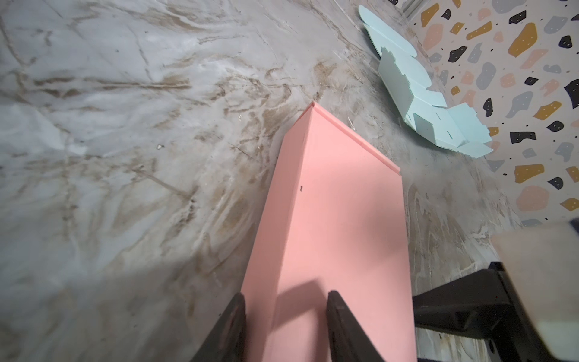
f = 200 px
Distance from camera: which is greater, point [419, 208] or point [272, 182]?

point [419, 208]

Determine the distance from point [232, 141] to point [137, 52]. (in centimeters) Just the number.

8.4

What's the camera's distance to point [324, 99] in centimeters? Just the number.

23.6

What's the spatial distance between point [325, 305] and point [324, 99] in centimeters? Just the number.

20.7

